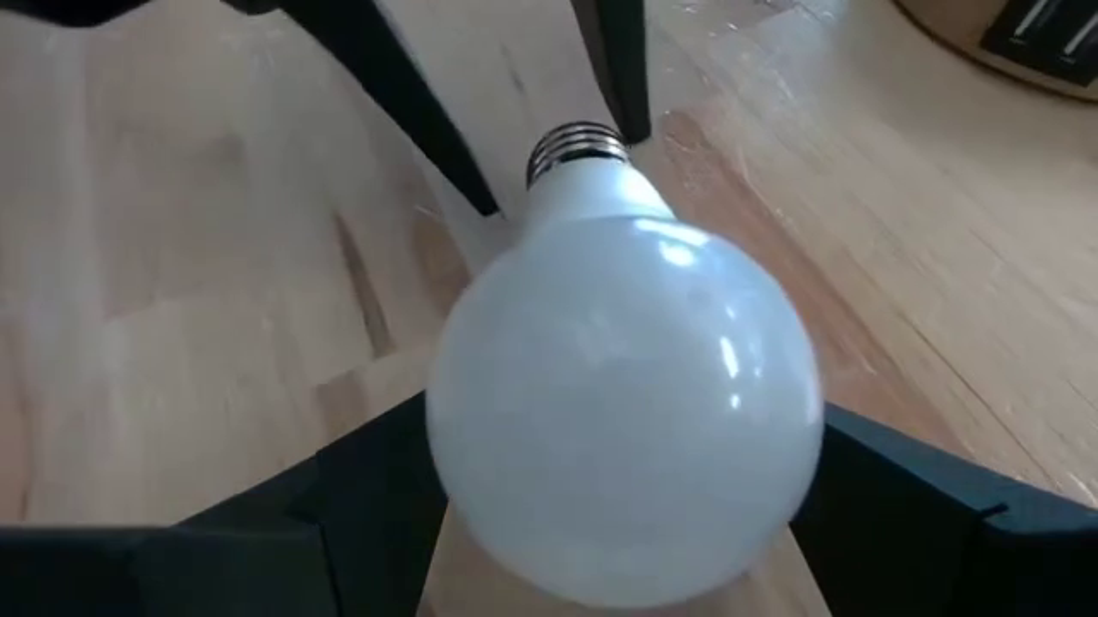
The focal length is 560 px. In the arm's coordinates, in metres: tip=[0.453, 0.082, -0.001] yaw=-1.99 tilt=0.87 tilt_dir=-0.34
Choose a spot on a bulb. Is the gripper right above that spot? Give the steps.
Bulb: pixel (627, 403)
Where the gripper would land: (613, 403)
Gap right in the picture ≈ 0.002 m
Gap up in the picture ≈ -0.016 m
Picture right, in the arm's axes = (cos(yaw), sin(yaw)) = (cos(-1.99), sin(-1.99)) = (-0.407, -0.913)
Picture up, in the arm's axes = (-sin(yaw), cos(yaw)) = (0.913, -0.407)
Move = gap right × picture right + gap up × picture up = 0.002 × (-0.407, -0.913) + (-0.016) × (0.913, -0.407) = (-0.015, 0.005) m
Target = tip + move = (0.453, 0.082) + (-0.015, 0.005) = (0.438, 0.087) m
Distance to move = √((-0.015)² + 0.005²) = 0.016 m
Lined up (within 0.02 m)? 0.016 < 0.02, so yes
